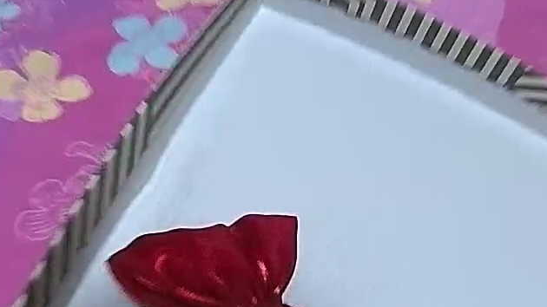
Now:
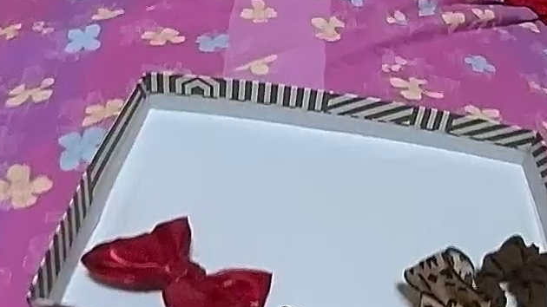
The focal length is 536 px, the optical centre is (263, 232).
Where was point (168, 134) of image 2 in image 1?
[279, 54]
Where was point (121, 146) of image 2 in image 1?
[209, 61]
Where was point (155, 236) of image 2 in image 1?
[238, 239]
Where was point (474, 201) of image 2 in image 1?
out of view
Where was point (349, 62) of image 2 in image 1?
[530, 21]
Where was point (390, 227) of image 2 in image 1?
out of view
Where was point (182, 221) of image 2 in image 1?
[287, 223]
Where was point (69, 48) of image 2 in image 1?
out of view
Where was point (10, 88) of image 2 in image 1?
out of view
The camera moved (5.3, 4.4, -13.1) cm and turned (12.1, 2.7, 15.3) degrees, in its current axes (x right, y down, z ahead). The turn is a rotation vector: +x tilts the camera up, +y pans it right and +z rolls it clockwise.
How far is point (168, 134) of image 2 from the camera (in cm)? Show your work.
In image 1: (279, 54)
Lens distortion: too large to triangulate
Estimated depth ≈ 40.4 cm
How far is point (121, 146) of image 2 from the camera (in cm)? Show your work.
In image 1: (209, 61)
Lens distortion: too large to triangulate
Estimated depth ≈ 37.0 cm
